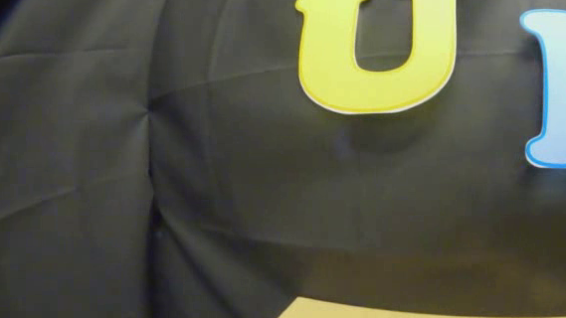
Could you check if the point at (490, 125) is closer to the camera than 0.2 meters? No
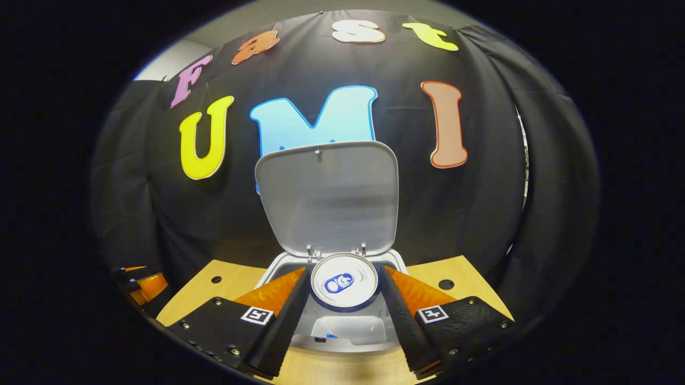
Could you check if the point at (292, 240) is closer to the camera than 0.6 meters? Yes
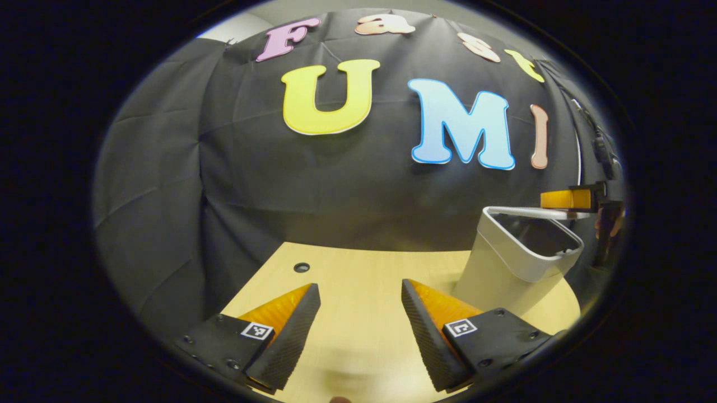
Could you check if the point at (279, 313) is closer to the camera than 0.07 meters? No
